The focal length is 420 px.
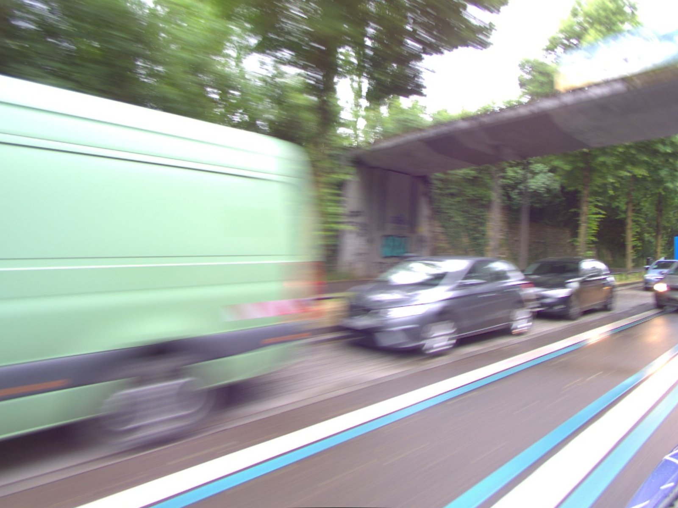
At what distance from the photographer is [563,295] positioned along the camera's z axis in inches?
371

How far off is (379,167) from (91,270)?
47.7 feet

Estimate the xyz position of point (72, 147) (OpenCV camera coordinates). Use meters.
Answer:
(-1.85, -0.72, 2.92)

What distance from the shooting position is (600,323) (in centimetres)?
901

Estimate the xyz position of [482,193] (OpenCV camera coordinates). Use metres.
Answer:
(7.81, -3.17, 22.83)

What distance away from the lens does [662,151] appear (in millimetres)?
16729

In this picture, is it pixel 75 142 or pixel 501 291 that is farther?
pixel 501 291

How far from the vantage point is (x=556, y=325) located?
345 inches

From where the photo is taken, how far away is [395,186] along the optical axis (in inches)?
683

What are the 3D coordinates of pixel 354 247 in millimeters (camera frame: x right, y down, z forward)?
(600, -271, 16346)

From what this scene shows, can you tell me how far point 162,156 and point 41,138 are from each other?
2.61 ft

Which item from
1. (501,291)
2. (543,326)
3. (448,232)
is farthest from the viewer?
(448,232)

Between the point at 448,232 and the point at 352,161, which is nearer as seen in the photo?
the point at 352,161

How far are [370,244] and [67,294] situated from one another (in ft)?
47.2

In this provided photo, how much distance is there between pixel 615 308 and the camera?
1145cm

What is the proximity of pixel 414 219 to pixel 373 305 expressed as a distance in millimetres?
12750

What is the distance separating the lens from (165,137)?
11.1 feet

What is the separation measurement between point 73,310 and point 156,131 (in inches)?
56.8

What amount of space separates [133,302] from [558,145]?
13896 millimetres

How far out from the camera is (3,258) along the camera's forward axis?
103 inches

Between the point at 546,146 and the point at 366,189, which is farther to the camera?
the point at 366,189

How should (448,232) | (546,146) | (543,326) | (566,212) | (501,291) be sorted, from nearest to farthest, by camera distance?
1. (501,291)
2. (543,326)
3. (546,146)
4. (448,232)
5. (566,212)

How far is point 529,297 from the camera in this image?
7.89 meters
